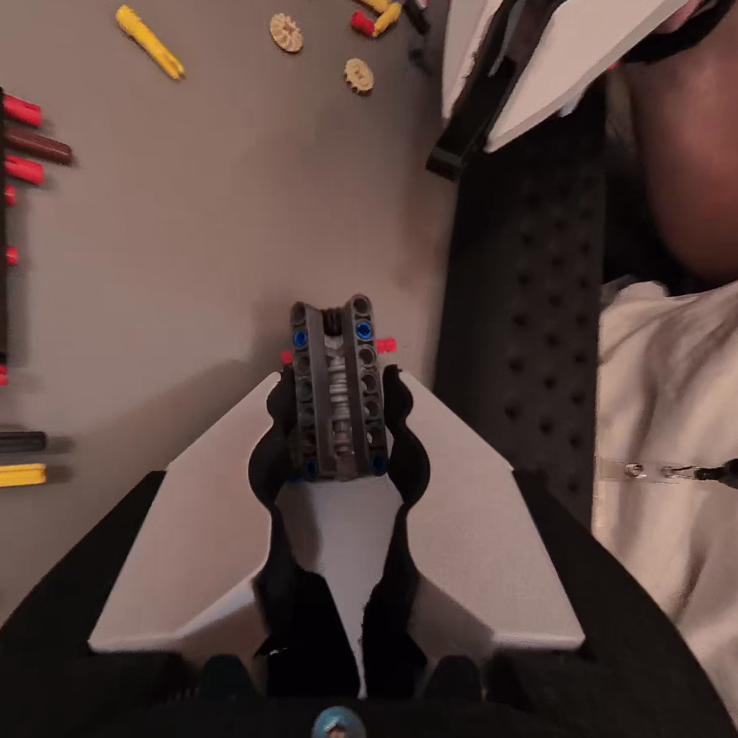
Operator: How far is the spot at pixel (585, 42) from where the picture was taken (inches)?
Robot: About 4.8 inches.
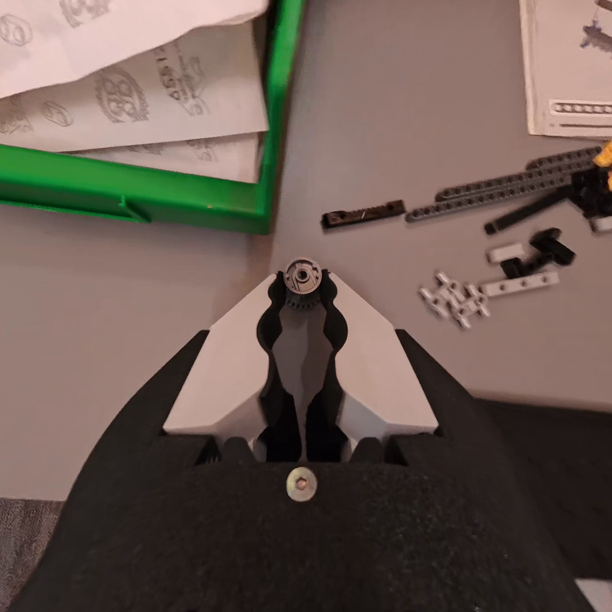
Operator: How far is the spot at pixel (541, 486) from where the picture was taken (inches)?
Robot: About 5.9 inches.
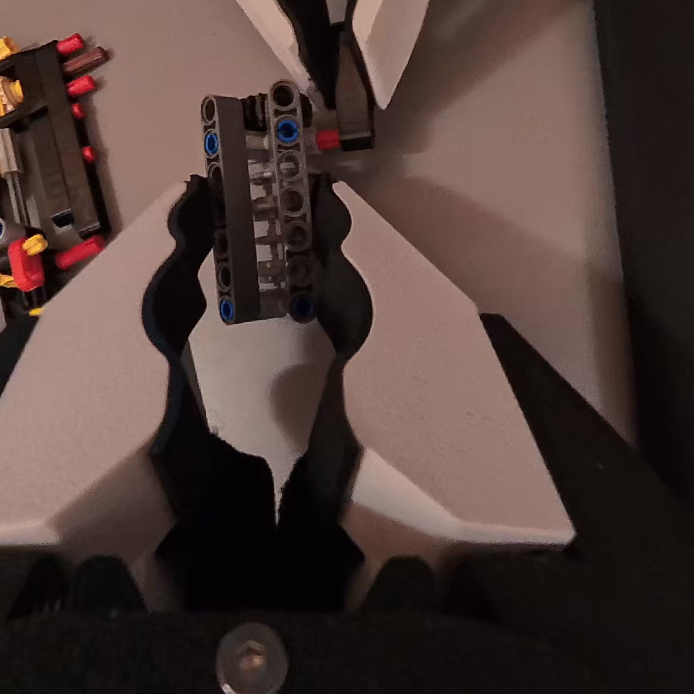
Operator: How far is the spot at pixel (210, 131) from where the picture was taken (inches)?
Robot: About 5.2 inches.
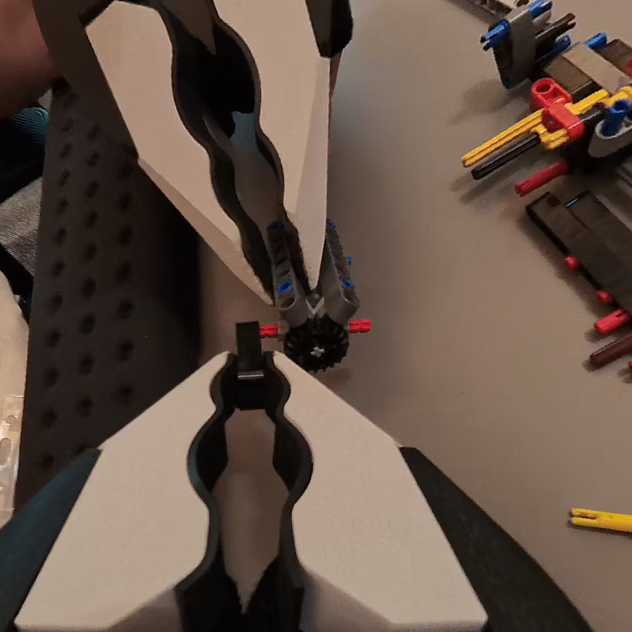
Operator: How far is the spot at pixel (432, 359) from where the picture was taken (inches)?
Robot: About 7.1 inches.
